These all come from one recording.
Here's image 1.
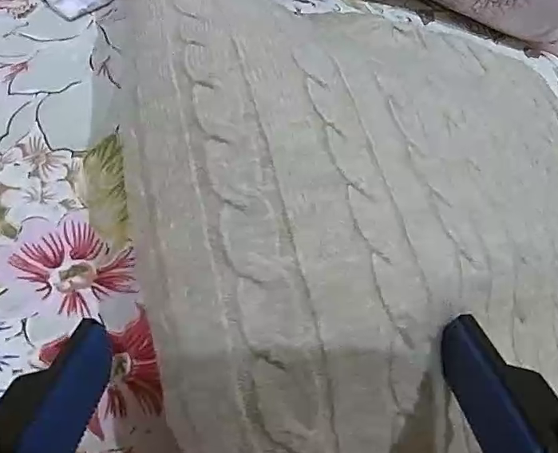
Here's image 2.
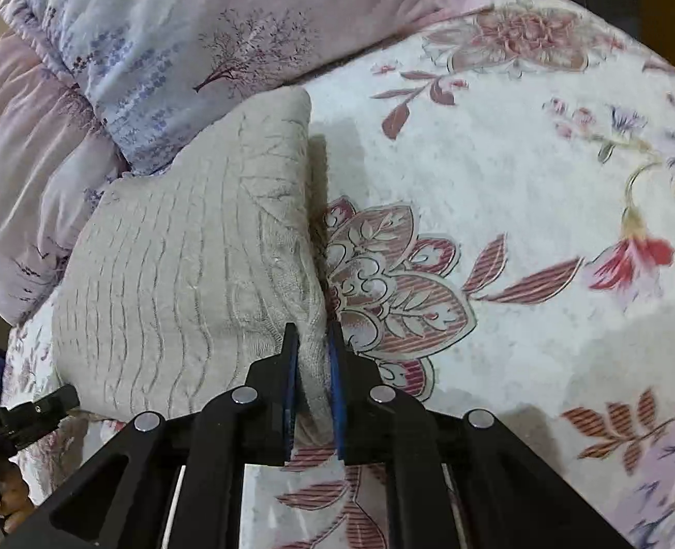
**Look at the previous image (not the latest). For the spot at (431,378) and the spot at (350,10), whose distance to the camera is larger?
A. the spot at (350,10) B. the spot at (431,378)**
A.

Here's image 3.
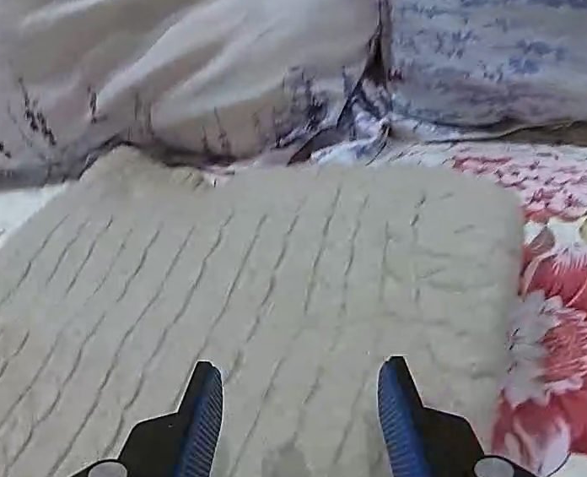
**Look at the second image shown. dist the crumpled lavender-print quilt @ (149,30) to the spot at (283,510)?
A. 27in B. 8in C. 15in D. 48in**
C.

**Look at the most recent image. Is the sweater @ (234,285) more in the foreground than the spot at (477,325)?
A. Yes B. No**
B.

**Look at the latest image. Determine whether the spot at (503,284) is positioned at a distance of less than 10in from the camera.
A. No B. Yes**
B.

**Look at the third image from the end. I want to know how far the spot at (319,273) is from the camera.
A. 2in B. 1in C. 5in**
C.

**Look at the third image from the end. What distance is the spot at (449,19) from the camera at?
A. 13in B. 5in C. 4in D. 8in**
A.

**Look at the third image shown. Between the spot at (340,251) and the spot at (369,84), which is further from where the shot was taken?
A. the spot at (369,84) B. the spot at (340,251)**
A.

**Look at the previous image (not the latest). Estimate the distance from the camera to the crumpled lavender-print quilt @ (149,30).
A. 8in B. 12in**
A.

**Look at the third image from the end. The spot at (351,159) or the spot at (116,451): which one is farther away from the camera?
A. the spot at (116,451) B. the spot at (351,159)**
B.

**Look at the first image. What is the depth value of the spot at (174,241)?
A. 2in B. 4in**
B.

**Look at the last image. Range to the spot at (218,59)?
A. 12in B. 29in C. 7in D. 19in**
A.

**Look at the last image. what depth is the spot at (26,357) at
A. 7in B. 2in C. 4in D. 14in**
A.

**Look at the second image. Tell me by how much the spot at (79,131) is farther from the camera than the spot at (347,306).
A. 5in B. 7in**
A.

